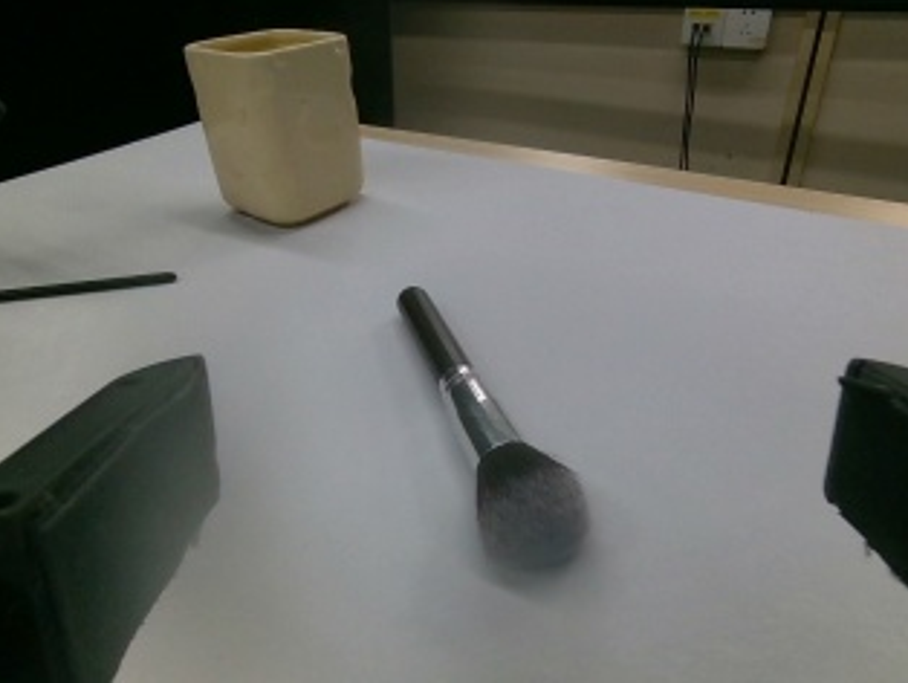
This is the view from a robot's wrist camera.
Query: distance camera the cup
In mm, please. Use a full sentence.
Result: The range from the camera to the cup is 364 mm.
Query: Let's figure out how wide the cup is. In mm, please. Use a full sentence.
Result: The estimated width of the cup is 99 mm.
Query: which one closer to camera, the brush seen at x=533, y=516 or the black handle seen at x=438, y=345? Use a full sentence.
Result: Of the brush seen at x=533, y=516 and the black handle seen at x=438, y=345, the shallower in depth is the brush.
